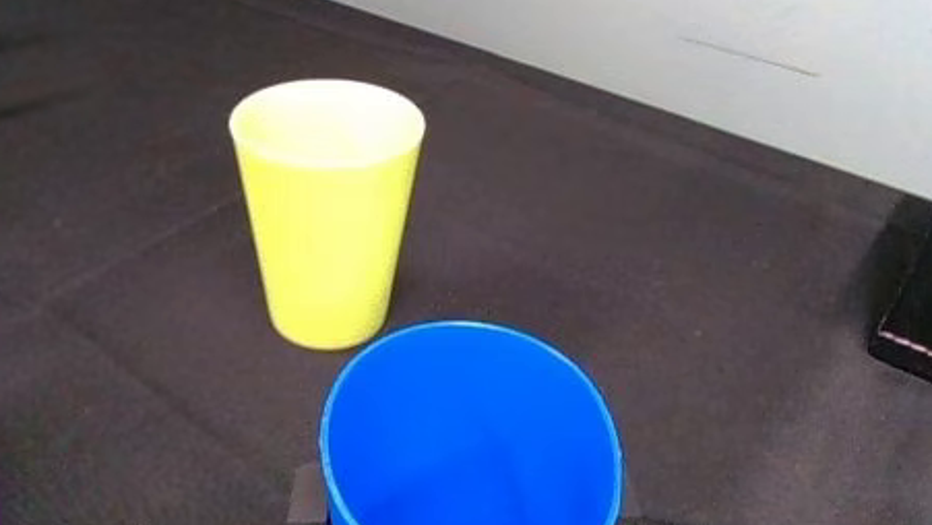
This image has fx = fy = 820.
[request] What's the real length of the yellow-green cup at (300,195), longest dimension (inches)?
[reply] My estimate is 3.7 inches.
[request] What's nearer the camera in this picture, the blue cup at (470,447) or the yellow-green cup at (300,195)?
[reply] The blue cup, by the look of it.
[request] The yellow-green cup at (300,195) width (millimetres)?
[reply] Something like 53 millimetres.
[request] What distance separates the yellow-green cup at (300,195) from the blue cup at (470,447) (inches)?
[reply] Around 4.0 inches.
